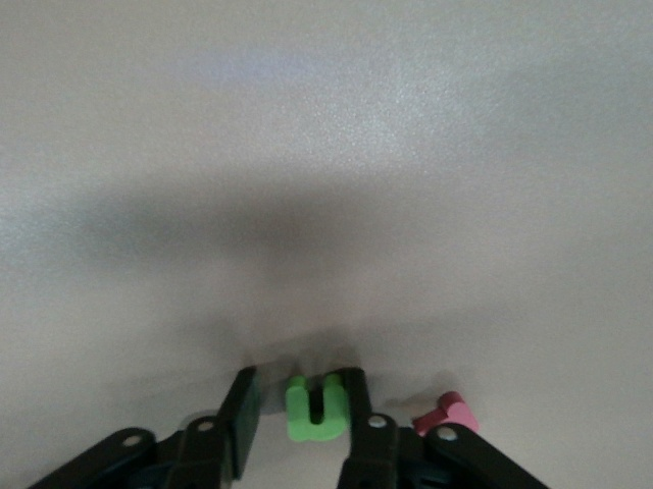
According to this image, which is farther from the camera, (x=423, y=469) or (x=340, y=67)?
(x=340, y=67)

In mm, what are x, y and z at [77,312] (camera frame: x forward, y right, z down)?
(147, -95, 25)

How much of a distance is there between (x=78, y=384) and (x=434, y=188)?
15.6cm

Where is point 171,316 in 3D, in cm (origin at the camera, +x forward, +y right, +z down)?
(14.9, -5.9, 2.7)

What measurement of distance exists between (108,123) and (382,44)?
97mm

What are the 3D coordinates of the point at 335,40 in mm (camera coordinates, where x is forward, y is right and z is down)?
(132, 2, -69)

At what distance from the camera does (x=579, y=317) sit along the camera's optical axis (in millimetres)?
155

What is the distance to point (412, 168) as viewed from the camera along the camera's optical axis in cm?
14.1

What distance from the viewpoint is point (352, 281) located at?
14.9cm

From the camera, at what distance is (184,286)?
14.7cm

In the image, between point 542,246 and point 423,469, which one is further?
point 542,246

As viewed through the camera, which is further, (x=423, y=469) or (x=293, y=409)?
(x=293, y=409)

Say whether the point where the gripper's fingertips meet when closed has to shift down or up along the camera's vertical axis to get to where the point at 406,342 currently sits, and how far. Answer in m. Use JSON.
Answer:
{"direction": "up", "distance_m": 0.022}

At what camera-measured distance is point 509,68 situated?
0.445ft

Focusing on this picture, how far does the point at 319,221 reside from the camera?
144mm

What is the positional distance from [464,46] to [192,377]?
0.16m

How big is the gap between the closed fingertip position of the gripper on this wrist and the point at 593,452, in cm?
12.7

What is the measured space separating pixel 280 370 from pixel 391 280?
56 millimetres

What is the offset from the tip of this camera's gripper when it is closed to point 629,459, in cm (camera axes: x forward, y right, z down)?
(0.5, 14.0, 3.2)

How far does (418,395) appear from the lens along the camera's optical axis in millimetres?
159

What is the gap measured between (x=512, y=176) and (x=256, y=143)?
3.66 inches

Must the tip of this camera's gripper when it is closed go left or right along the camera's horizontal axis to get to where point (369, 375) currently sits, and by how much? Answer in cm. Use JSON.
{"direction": "right", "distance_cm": 2.7}

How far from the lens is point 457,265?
149 millimetres

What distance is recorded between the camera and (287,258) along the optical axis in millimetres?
146

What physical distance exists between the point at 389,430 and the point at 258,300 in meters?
0.07
